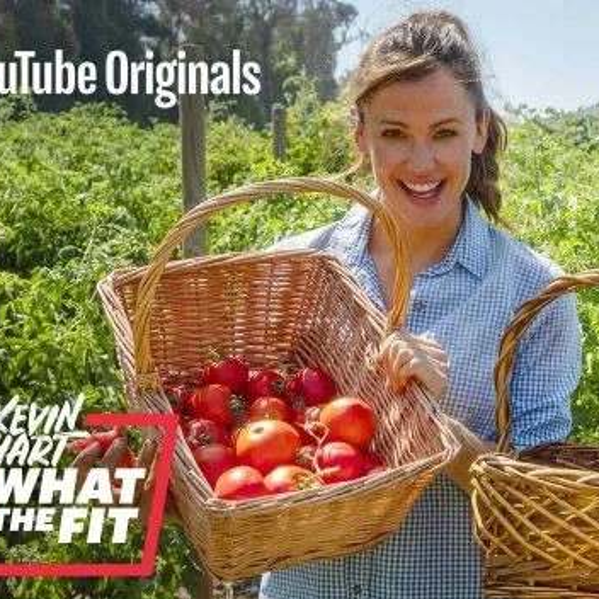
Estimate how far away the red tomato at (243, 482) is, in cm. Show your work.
Edge pixels: (213, 488), (264, 481)
True size ≈ 7.4 cm
Size in the image = √((264 − 213)² + (488 − 481)²) = 51 px
Focal length ≈ 1240 px
Distance = focal length × true size ÷ size in the image = 1240 × 7.4 ÷ 51 = 179.9 cm
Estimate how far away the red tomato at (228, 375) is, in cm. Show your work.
Edge pixels: (202, 375), (249, 375)
True size ≈ 8.4 cm
Size in the image = 249 − 202 = 47 px
Distance = focal length × true size ÷ size in the image = 1240 × 8.4 ÷ 47 = 221.6 cm
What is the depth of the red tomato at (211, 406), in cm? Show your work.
Edge pixels: (189, 406), (231, 406)
True size ≈ 7.2 cm
Size in the image = 231 − 189 = 42 px
Distance = focal length × true size ÷ size in the image = 1240 × 7.2 ÷ 42 = 212.6 cm
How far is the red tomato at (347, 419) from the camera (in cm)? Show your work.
Edge pixels: (317, 420), (377, 420)
True size ≈ 9.5 cm
Size in the image = 377 − 317 = 60 px
Distance = focal length × true size ÷ size in the image = 1240 × 9.5 ÷ 60 = 196.3 cm
